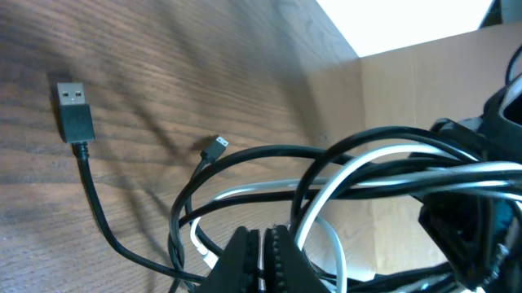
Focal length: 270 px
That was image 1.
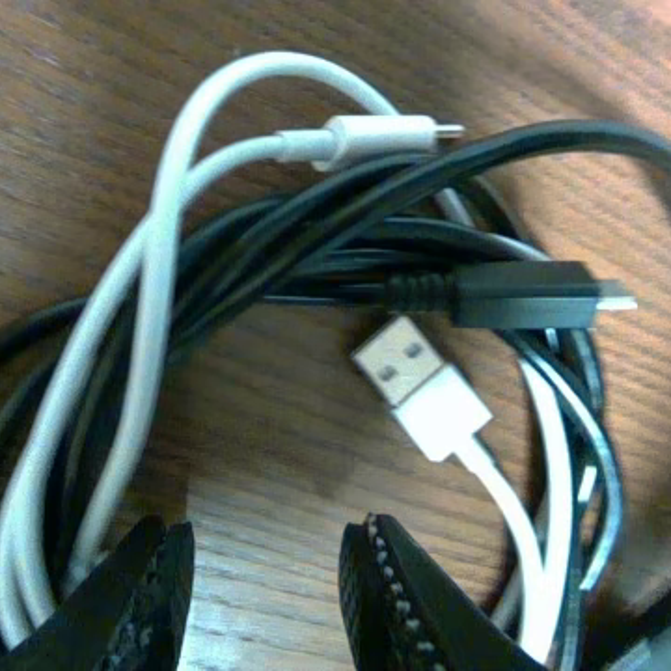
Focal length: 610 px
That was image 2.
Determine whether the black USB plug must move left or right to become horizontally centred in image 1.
right
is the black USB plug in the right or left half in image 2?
right
